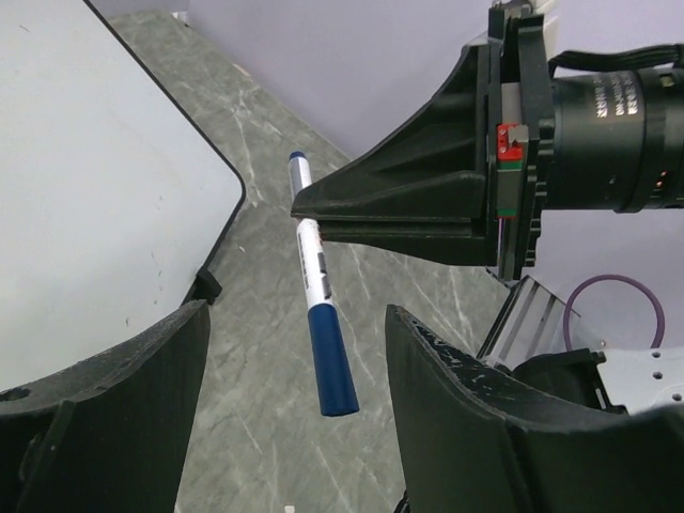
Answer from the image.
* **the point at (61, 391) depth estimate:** 73mm
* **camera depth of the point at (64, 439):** 61mm
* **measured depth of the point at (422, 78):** 630mm
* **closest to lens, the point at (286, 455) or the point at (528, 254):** The point at (528, 254)
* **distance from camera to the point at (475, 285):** 634mm
